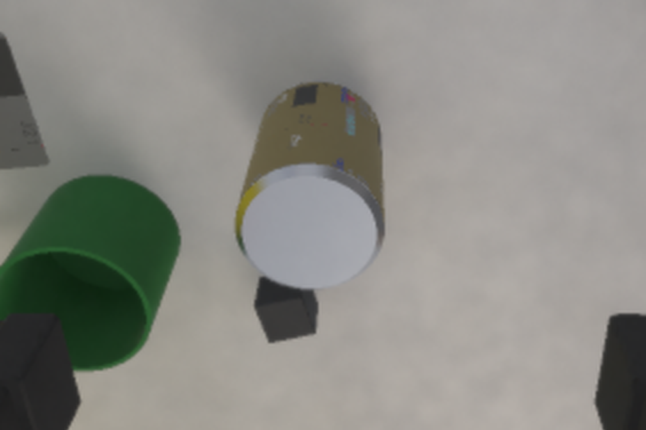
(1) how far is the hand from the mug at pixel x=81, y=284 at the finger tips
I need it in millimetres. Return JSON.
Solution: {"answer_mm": 429}
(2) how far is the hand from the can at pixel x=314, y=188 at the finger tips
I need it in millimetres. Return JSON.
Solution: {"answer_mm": 233}
